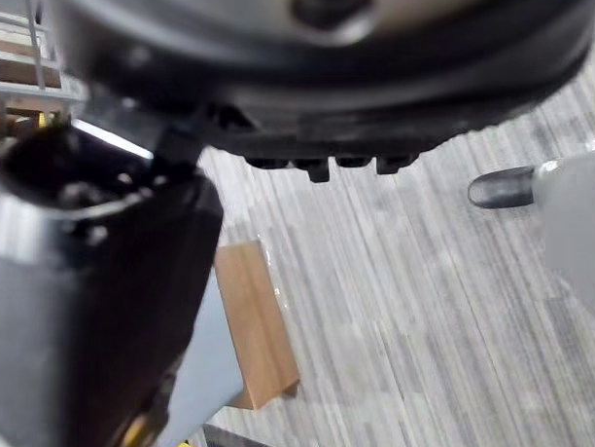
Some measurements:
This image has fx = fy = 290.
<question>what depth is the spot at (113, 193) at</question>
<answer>around 0.052 meters</answer>
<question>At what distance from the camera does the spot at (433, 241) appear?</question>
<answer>around 0.636 meters</answer>
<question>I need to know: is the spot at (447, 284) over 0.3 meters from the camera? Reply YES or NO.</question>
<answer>YES</answer>
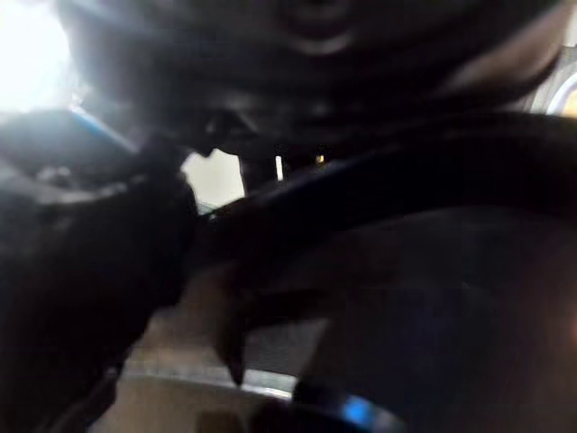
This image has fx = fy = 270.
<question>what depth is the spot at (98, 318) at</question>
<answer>around 0.032 meters</answer>
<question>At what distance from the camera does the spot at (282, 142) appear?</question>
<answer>around 0.068 meters</answer>
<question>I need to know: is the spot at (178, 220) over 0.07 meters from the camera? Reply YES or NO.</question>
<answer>NO</answer>
